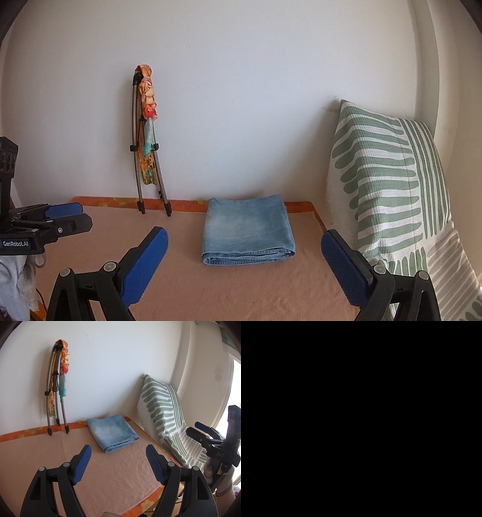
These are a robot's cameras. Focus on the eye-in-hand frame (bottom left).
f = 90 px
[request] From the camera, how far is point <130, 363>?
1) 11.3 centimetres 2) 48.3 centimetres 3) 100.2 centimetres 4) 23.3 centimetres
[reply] 2
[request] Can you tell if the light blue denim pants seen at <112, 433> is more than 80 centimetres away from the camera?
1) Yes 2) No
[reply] 2
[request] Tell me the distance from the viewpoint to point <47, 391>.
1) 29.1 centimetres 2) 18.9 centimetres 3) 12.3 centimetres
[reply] 1
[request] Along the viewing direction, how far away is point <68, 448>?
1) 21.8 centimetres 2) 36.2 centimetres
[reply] 2
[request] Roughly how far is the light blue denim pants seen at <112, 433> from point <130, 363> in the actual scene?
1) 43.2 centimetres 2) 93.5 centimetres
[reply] 1
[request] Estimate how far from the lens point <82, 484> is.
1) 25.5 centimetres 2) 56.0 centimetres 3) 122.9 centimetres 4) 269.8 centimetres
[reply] 1
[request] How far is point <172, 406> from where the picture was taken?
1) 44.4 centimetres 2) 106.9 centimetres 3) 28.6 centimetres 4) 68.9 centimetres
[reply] 4
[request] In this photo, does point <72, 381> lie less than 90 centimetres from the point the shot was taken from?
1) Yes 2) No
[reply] 1
